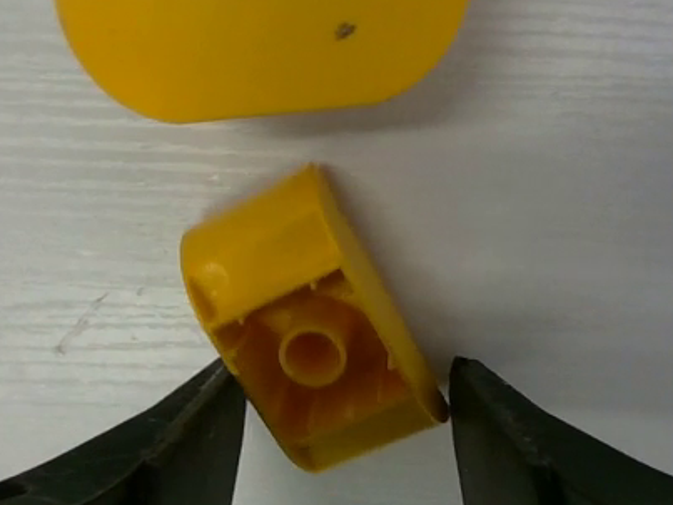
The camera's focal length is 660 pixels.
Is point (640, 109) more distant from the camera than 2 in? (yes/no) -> Yes
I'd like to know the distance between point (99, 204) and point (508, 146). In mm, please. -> Around 87 mm.
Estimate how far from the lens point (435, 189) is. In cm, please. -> Roughly 13.6 cm from the viewpoint.
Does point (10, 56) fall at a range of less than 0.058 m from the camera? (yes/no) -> No
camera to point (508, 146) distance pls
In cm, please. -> I'd estimate 13.2 cm.
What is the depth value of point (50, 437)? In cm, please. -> Estimated at 16.5 cm.
